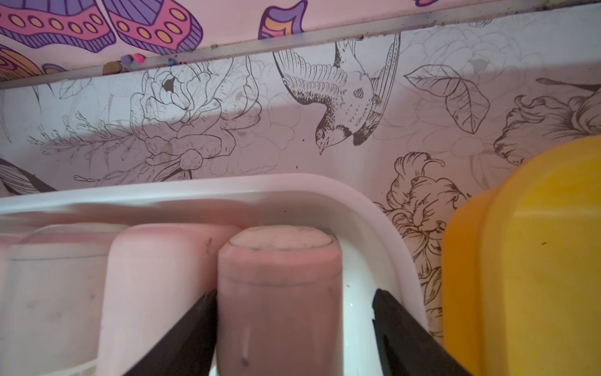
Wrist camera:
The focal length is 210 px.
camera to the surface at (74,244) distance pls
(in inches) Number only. 3.8
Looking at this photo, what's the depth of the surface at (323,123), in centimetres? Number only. 18.0
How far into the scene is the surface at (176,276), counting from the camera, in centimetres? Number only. 8.7
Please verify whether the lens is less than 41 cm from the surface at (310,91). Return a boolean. True
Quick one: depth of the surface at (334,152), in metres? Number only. 0.174
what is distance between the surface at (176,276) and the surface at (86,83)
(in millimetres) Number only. 281
